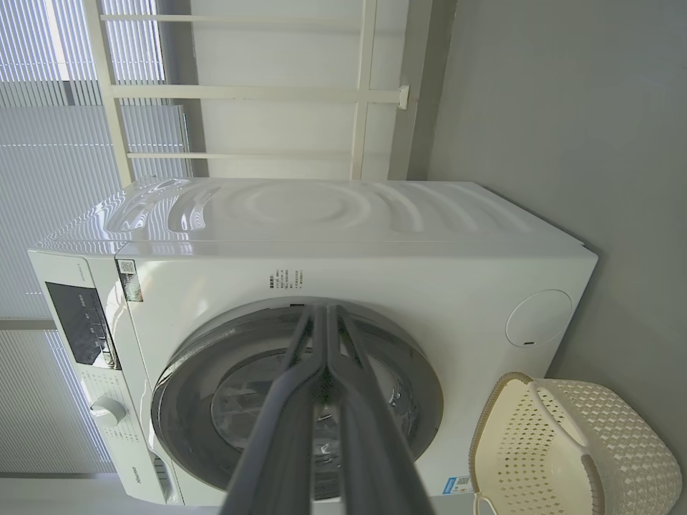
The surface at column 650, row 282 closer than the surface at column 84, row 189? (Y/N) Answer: Y
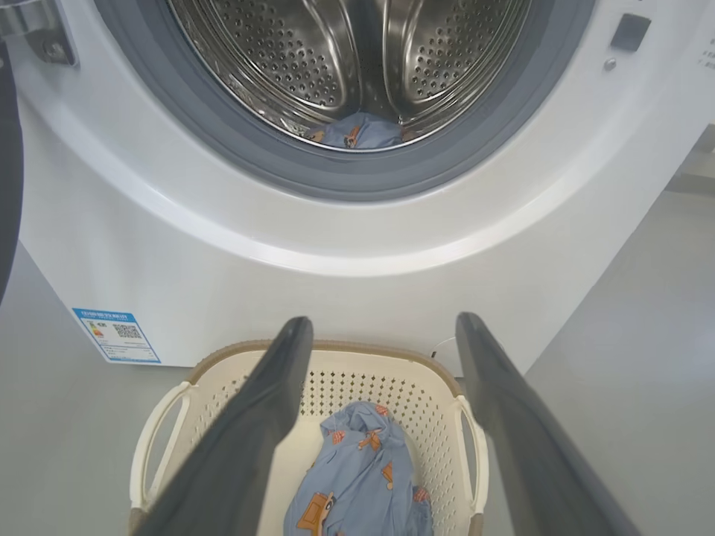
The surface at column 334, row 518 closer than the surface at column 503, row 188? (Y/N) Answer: N
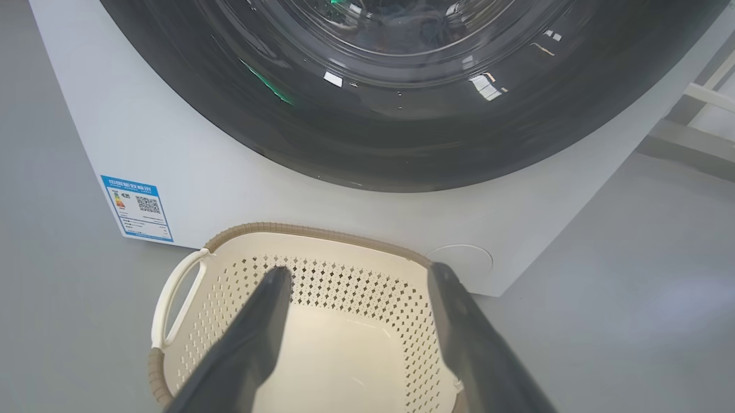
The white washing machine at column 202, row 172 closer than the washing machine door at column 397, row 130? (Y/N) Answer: N
